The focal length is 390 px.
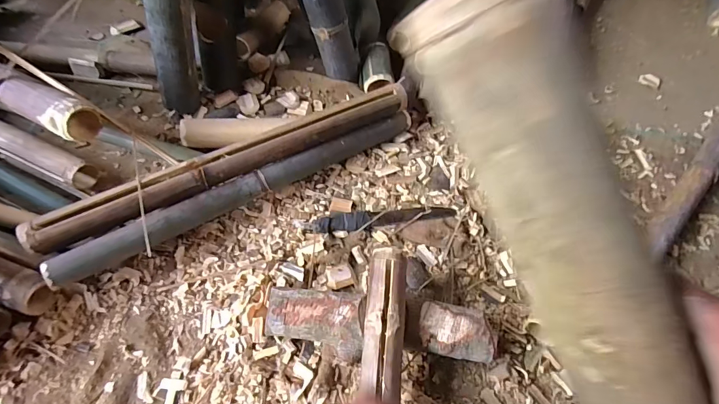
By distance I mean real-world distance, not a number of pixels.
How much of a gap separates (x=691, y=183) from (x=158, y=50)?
101.4cm

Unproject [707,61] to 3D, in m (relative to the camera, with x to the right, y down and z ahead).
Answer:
(0.915, -0.368, 1.028)

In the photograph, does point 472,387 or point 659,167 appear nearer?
point 472,387

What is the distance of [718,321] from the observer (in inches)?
7.33

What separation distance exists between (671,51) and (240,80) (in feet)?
3.651

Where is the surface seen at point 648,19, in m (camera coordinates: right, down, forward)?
(0.820, -0.518, 1.108)

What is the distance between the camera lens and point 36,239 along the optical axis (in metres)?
0.528

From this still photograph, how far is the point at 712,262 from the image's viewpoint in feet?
2.294

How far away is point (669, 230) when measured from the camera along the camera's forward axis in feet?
2.159

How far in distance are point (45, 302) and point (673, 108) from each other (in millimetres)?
1301

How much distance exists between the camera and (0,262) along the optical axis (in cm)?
53.4

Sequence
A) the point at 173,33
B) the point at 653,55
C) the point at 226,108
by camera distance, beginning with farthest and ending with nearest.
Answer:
the point at 653,55 > the point at 226,108 > the point at 173,33

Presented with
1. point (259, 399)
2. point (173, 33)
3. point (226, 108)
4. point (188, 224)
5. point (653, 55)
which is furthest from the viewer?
point (653, 55)

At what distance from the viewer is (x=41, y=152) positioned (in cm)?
64.1

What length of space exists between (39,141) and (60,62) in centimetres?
28.0

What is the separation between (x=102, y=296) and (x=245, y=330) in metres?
0.228

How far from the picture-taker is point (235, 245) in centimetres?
65.4

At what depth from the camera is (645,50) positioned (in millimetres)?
1026

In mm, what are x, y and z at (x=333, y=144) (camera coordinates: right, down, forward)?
(-48, -107, 718)

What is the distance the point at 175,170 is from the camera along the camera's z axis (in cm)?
60.6

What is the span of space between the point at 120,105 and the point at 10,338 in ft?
1.532

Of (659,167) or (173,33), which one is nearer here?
(173,33)

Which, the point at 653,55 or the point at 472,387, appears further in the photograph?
the point at 653,55
